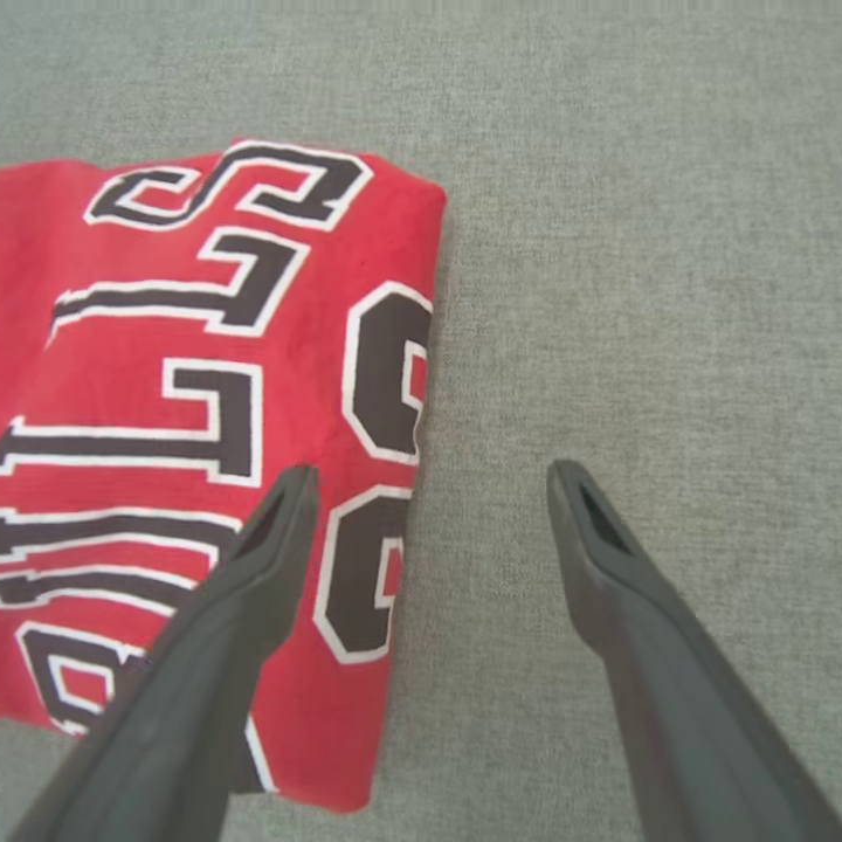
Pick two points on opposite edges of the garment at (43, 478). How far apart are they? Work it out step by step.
Actual size ≈ 14.4 cm
Edge pixels: (20, 719), (74, 161)
Size in pixels = √((74 - 20)² + (719 - 161)²) = 561 px
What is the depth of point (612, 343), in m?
0.157
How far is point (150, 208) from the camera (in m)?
0.136
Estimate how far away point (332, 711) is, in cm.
12.8
